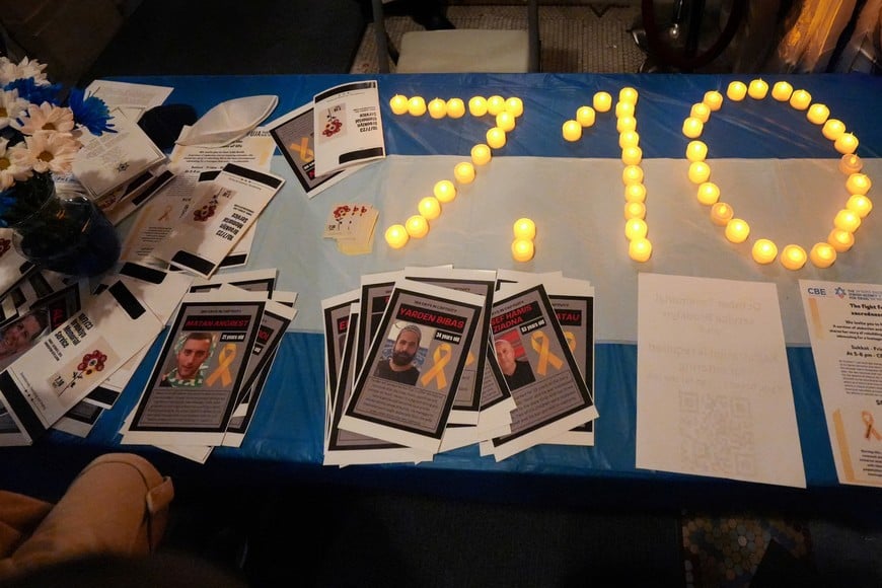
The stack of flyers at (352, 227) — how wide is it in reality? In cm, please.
~7.9 cm
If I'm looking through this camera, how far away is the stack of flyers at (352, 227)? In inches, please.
~37.8 in
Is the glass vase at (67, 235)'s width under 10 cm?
nope
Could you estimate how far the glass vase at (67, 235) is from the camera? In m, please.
~0.866 m
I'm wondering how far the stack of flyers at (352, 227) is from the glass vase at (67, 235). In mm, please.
~388 mm
